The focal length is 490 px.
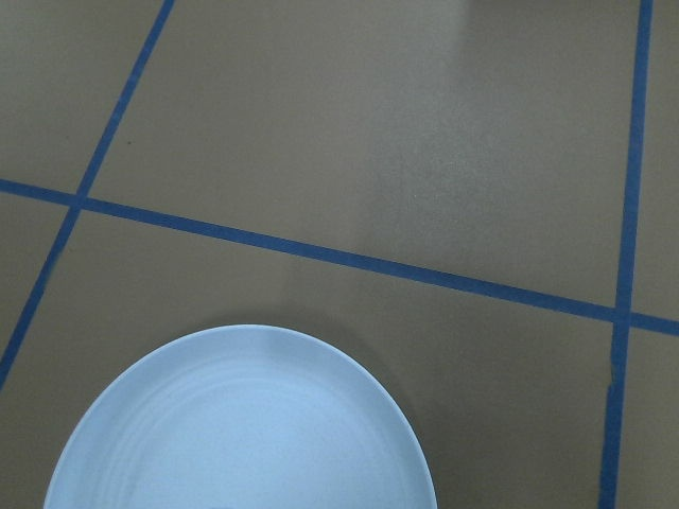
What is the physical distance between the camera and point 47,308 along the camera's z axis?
0.353 meters

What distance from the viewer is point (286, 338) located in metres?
0.310

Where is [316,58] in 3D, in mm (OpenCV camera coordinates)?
(-20, -160, 404)

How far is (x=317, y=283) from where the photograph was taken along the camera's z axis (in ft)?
1.138

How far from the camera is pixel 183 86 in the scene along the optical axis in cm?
40.5

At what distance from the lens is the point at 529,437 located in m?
0.306

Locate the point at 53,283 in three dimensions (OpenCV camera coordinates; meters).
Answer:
(-0.210, 0.023, 0.359)

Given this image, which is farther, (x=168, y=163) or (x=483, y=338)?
(x=168, y=163)

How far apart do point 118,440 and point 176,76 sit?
283 millimetres

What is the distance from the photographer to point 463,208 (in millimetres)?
356

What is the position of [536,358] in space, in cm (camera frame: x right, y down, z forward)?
(12.8, 6.9, 32.0)

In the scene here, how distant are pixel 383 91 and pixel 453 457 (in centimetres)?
27.2

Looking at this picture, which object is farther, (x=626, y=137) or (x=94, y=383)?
(x=626, y=137)

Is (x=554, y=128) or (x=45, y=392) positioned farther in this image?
(x=554, y=128)

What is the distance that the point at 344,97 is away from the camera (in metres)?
0.391

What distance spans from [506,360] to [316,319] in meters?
0.129

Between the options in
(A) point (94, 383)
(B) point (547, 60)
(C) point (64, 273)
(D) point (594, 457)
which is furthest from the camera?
(B) point (547, 60)

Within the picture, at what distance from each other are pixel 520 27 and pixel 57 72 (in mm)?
390

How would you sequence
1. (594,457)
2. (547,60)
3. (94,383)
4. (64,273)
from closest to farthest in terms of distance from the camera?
1. (594,457)
2. (94,383)
3. (64,273)
4. (547,60)

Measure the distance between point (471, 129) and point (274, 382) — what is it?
235mm

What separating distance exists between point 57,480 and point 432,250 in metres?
0.279

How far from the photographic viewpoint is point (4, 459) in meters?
0.322

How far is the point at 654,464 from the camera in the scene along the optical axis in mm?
297
